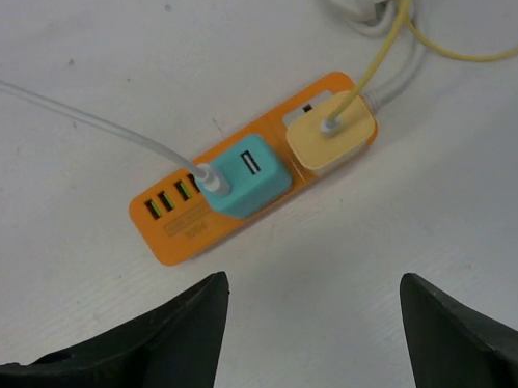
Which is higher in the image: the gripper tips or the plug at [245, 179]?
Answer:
The plug at [245, 179] is higher in the image.
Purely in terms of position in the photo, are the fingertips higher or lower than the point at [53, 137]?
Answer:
In the photo, the fingertips appear lower than the point at [53, 137].
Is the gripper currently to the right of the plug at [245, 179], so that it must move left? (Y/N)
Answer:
Y
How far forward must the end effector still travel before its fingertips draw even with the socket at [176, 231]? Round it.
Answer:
Roughly 8 cm ahead of the tips.
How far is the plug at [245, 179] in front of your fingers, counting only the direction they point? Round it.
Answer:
Approx. 7 cm.
